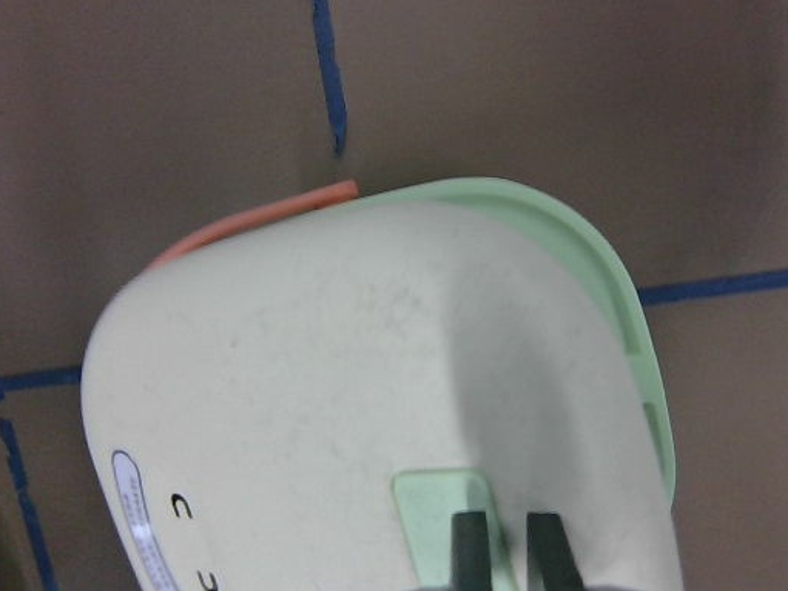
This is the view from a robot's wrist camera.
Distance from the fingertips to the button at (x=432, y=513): 0.033m.
